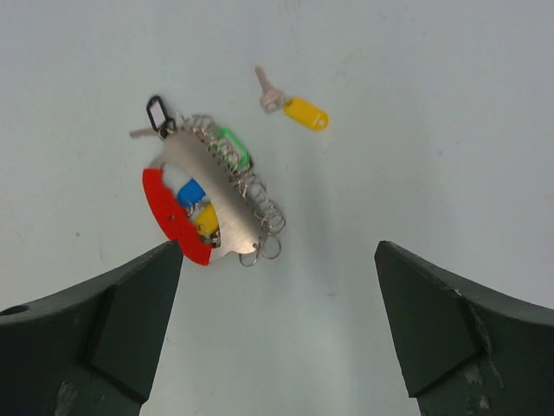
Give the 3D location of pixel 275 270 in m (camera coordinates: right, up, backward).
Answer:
(-0.005, -0.056, -0.320)

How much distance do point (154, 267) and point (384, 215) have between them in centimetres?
24.3

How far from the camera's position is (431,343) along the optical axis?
0.317 ft

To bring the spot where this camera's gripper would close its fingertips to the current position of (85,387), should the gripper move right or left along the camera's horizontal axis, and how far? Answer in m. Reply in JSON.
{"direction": "left", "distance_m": 0.044}

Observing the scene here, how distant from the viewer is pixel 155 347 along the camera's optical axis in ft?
0.394

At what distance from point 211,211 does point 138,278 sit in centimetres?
23.1

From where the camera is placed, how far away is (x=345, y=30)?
13.61 inches

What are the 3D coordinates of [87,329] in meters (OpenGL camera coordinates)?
(-0.045, -0.028, -0.078)

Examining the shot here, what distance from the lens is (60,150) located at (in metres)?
0.364

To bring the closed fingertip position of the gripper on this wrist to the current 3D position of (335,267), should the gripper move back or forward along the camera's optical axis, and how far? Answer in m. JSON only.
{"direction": "forward", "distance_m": 0.165}

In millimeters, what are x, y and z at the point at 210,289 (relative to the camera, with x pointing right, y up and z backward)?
(-67, -76, -324)

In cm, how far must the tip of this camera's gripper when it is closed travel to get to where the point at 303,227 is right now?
17.4

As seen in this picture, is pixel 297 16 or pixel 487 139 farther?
pixel 297 16

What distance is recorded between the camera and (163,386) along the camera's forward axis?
0.317m

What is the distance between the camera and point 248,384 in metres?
0.308

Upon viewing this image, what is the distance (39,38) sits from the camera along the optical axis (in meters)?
0.387

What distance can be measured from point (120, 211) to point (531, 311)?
35.0 cm

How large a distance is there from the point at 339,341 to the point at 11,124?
42.1 centimetres

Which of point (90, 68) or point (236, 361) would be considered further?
point (90, 68)

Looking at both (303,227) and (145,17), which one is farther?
(145,17)

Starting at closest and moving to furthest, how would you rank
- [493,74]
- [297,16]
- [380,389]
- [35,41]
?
[380,389], [493,74], [297,16], [35,41]

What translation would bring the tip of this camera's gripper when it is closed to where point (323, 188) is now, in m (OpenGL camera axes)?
(0.042, 0.038, -0.176)

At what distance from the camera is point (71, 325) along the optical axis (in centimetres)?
7.2

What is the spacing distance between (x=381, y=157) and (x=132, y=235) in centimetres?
25.7

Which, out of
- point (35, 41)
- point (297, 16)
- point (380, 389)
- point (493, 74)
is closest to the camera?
point (380, 389)

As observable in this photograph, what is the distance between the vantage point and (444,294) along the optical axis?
0.088 metres

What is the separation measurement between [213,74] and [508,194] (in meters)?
0.312
